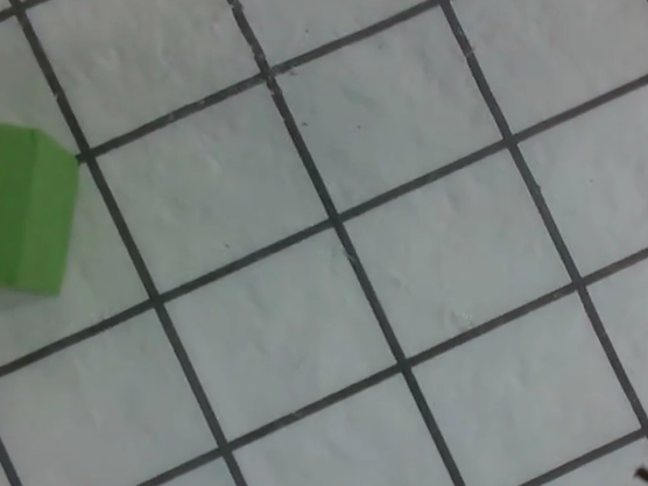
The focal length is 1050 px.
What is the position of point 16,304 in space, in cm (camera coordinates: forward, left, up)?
(25.8, 7.4, -1.5)

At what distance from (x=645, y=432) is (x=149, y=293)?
0.414ft

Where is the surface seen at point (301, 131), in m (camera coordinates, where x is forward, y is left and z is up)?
(0.266, 0.006, 0.028)

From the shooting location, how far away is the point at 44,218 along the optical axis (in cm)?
23.9

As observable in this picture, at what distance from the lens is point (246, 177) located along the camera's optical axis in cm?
26.4

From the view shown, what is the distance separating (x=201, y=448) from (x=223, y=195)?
0.062 metres

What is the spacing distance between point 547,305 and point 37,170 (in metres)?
0.124

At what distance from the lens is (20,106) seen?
26.6cm

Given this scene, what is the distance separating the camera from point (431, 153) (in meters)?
0.266

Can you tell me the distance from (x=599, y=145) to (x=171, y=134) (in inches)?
4.24

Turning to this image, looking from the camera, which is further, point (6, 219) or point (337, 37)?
point (337, 37)

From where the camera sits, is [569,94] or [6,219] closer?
[6,219]

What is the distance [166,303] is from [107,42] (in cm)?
6.7

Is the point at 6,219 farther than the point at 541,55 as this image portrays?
No

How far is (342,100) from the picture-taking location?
268 mm

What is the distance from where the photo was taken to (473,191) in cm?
26.4

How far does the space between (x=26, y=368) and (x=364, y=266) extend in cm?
8.5

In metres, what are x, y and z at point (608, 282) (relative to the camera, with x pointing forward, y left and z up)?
(0.260, -0.071, -0.010)

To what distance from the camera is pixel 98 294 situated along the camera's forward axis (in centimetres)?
25.9

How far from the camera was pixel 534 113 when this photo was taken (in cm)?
26.8

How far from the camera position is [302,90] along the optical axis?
26.8cm
